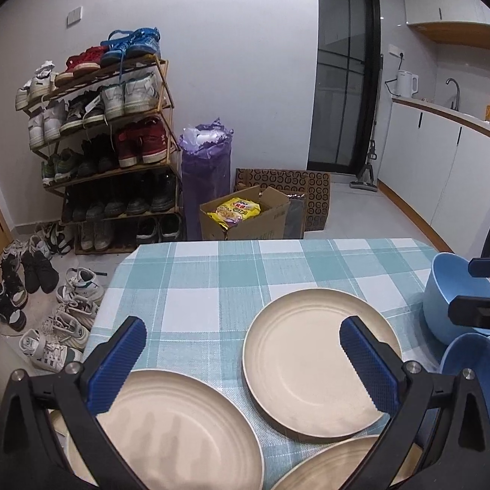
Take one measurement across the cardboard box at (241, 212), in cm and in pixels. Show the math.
Physical size ≈ 33.3 cm
Edges: (199, 214), (286, 211)
Apparent size = √((286 - 199)² + (214 - 211)²) = 87 px
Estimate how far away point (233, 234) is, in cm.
75.1
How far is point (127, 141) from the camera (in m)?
0.725
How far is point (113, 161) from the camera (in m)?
0.779
